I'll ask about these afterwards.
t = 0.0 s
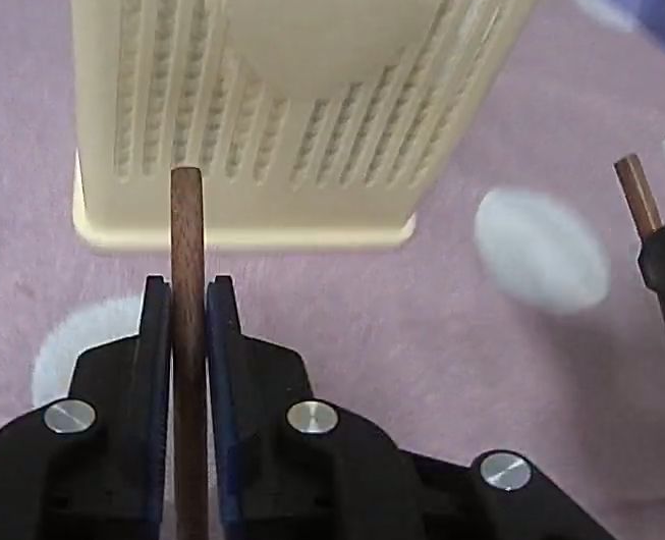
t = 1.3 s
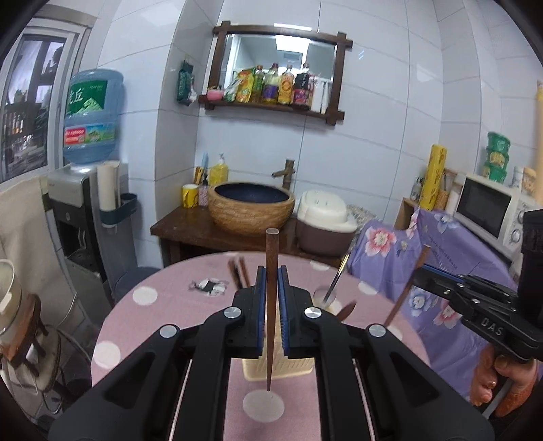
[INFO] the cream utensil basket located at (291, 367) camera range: 30 cm
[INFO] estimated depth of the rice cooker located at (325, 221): 68 cm
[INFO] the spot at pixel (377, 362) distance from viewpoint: 5 cm
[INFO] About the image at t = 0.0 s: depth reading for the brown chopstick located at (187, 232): 13 cm
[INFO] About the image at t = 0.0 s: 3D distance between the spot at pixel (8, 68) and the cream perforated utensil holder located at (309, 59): 17 cm
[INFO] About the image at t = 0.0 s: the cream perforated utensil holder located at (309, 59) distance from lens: 16 cm
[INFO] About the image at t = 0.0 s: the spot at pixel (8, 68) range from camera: 25 cm
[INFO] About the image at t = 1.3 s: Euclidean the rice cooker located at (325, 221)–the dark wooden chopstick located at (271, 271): 59 cm
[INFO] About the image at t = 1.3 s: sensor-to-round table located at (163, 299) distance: 45 cm
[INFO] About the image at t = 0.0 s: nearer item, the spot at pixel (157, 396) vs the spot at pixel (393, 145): The spot at pixel (157, 396)
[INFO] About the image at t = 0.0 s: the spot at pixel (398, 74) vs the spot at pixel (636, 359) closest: The spot at pixel (398, 74)
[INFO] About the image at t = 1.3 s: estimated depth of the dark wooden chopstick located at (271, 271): 12 cm
